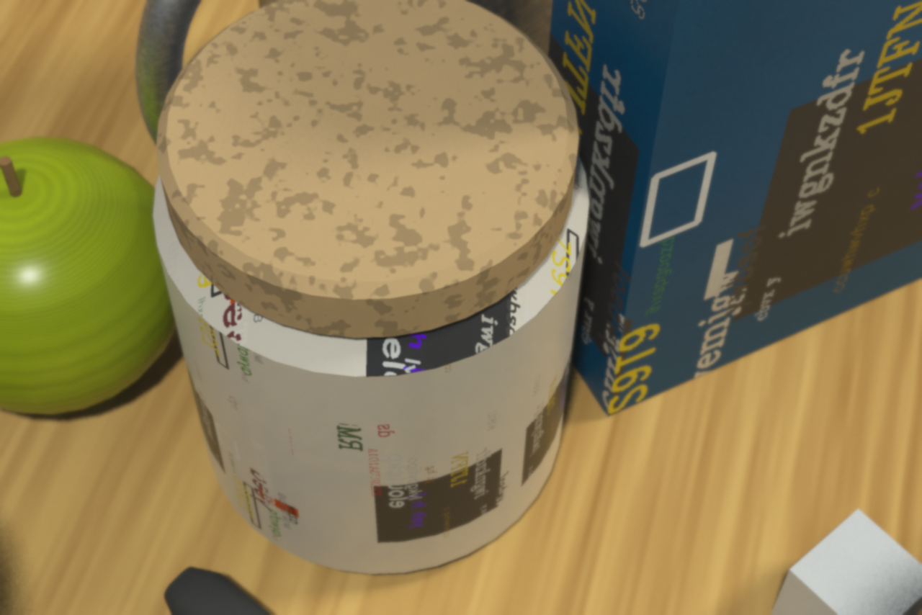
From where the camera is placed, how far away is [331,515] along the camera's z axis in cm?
30.4

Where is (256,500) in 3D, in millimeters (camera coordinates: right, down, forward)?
(-42, 40, 316)

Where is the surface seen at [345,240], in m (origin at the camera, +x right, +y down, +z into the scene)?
(-0.019, -0.011, 0.253)

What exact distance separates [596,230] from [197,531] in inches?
4.31

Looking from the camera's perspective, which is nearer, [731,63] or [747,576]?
[731,63]

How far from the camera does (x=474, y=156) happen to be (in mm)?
264

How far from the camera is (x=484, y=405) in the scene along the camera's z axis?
0.28 metres

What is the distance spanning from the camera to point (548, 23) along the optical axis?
33.9 cm

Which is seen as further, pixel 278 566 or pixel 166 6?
pixel 278 566

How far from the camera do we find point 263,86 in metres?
0.27

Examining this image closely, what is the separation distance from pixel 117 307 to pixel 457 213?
96mm

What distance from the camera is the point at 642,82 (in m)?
0.27

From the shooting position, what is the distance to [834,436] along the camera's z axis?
0.35 m

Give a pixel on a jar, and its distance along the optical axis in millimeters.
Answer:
(374, 271), 250 millimeters

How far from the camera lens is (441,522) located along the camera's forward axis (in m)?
0.31

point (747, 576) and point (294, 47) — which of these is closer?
point (294, 47)

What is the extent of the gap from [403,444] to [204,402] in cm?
4.7

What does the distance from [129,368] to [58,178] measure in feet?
0.14
